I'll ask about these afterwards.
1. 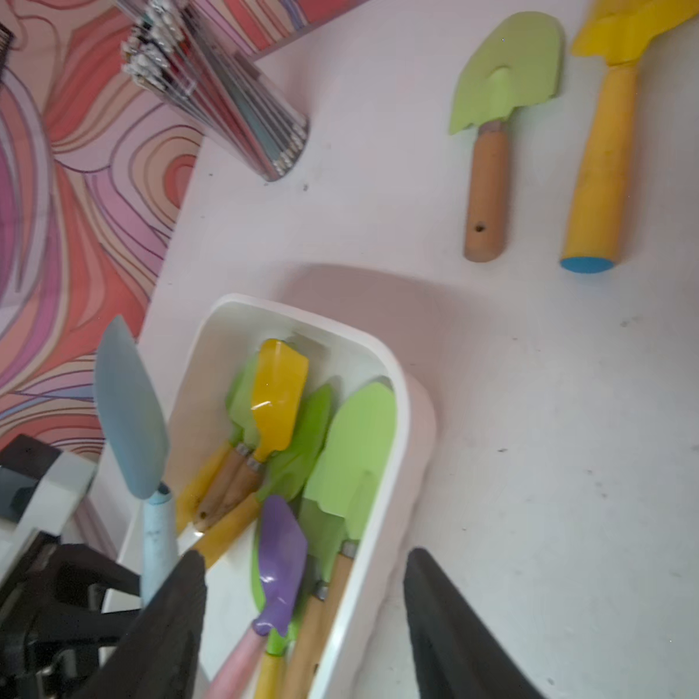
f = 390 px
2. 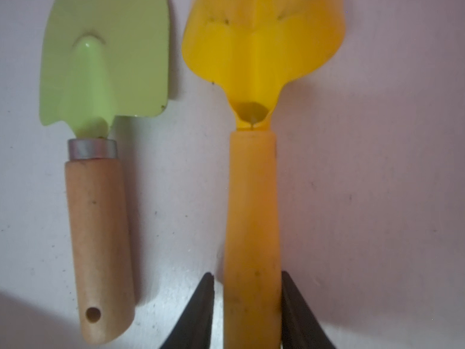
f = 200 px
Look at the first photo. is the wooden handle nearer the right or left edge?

Right.

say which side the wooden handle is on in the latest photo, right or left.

Left.

